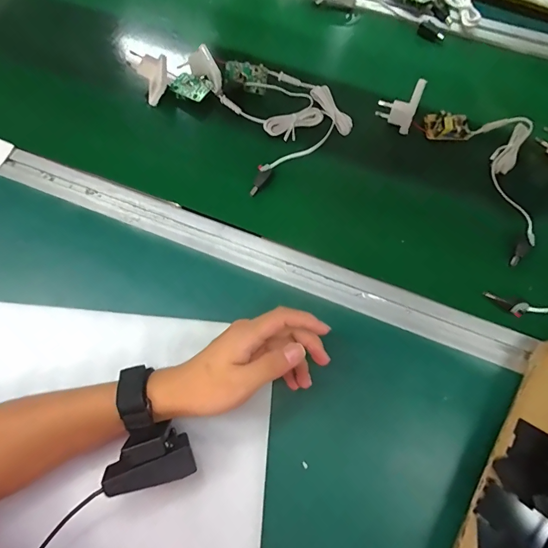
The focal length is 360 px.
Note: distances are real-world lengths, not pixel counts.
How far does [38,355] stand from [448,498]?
0.41 m

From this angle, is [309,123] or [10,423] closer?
[10,423]

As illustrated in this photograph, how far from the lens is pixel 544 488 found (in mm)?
340

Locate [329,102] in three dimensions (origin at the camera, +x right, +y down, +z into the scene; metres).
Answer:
(0.070, -0.222, 0.464)

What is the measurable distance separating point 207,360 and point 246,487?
122mm

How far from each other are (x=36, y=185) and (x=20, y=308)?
0.510ft

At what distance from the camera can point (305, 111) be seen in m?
0.46

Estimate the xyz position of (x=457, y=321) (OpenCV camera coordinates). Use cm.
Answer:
(19.3, 4.9, 39.8)

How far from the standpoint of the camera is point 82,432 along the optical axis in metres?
0.30

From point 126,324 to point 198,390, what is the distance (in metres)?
0.13

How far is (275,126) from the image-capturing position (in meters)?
0.46

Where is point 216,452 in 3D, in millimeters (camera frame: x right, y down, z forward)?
(-53, 161, 336)

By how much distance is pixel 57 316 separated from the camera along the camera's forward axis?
1.232 feet

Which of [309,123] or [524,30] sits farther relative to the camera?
[524,30]

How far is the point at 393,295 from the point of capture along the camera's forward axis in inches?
15.87

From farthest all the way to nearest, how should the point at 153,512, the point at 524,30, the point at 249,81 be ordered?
the point at 524,30, the point at 249,81, the point at 153,512

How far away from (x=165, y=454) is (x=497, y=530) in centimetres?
29.0

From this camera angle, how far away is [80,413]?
298 millimetres

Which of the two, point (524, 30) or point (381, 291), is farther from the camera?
point (524, 30)

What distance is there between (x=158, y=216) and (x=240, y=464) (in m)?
0.28

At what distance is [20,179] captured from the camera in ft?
1.42

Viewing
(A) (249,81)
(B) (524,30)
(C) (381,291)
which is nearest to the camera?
(C) (381,291)

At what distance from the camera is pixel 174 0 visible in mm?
839
